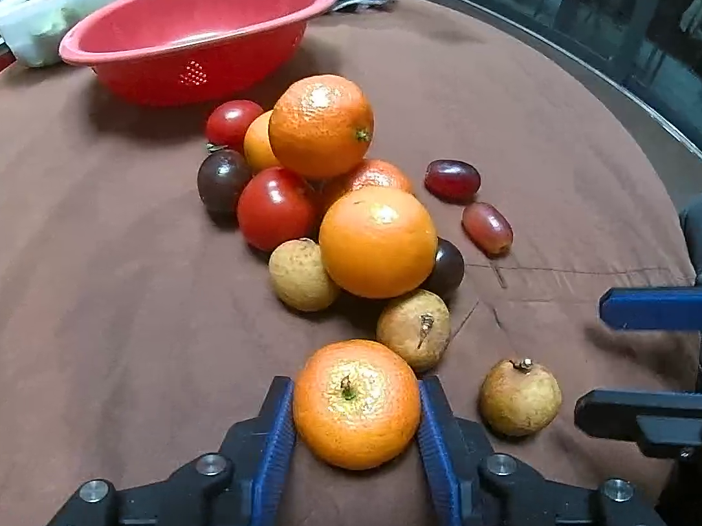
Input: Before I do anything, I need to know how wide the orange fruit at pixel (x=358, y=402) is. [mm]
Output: Looks like 36 mm.
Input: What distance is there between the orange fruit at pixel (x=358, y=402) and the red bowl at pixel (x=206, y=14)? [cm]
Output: That's roughly 34.1 cm.
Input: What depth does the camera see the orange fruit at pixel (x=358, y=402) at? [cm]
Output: About 10.4 cm from the camera.
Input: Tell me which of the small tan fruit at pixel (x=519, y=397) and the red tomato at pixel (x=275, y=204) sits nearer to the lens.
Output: The small tan fruit is nearer the lens.
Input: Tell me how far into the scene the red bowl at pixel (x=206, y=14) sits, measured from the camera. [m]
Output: It's roughly 0.270 m from the lens.
